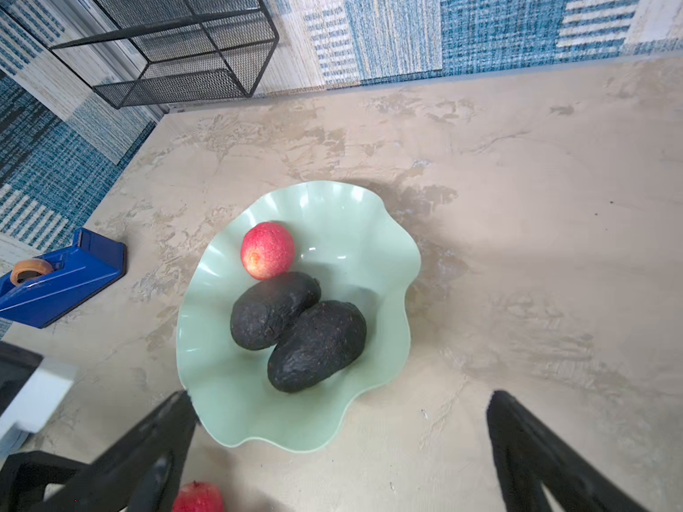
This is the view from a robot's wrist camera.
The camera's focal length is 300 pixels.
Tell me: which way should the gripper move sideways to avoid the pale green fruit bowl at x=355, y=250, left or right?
left
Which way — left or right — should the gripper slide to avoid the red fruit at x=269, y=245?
right
